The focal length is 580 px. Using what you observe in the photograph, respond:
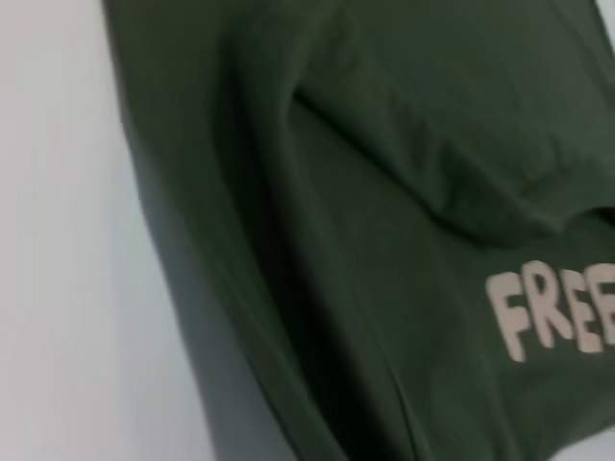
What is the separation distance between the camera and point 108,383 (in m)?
0.181

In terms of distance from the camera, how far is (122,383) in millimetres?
184

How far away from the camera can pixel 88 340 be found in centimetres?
18.2

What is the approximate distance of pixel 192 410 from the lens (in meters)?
0.199

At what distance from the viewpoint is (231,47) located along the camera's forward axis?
0.257 m

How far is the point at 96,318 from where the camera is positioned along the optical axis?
0.184 meters

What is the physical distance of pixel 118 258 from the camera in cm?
19.4

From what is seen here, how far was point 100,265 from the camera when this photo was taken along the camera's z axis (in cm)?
18.9
